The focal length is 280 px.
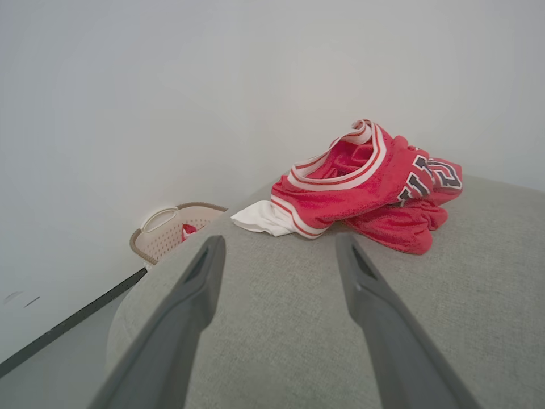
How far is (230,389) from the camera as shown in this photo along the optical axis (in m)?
0.21

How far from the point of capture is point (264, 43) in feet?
2.46

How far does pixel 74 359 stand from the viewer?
69.0 cm

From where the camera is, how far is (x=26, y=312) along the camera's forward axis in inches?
25.21

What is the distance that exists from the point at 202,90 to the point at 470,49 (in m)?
0.66

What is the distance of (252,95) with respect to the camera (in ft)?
2.85

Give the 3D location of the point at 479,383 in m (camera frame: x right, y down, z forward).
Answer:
(0.147, 0.127, 0.190)

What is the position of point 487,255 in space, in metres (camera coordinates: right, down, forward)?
(0.219, 0.053, 0.275)

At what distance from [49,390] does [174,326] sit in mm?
832

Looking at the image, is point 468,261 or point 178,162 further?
point 178,162

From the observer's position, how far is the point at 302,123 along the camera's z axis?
2.645ft

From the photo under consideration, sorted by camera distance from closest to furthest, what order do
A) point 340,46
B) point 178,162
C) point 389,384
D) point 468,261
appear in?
point 389,384 → point 468,261 → point 340,46 → point 178,162

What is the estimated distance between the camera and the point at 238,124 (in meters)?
0.95

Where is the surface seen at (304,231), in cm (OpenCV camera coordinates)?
(3.5, 3.0, 31.4)

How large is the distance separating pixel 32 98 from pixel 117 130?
171 mm

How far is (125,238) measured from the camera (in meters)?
0.79

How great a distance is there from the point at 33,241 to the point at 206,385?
0.61 m

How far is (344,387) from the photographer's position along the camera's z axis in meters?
0.20

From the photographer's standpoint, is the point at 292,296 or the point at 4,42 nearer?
the point at 292,296

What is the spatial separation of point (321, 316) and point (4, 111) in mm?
636

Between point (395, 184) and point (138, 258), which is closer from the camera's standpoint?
point (395, 184)

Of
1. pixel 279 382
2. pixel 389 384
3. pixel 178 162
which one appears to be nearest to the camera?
pixel 389 384

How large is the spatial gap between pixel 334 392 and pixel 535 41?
2.095 ft
